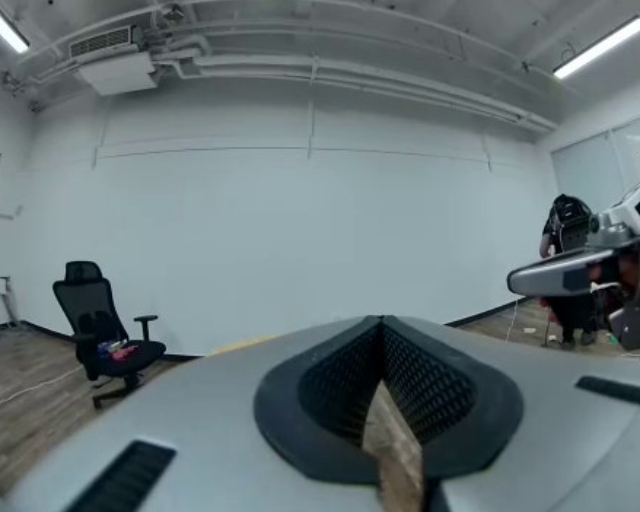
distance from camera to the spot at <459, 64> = 198 cm.
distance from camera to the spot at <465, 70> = 199 cm.
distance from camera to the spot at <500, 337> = 182 cm.
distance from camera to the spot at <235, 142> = 215 cm.
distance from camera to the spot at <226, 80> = 211 cm.
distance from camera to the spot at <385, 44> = 162 cm.
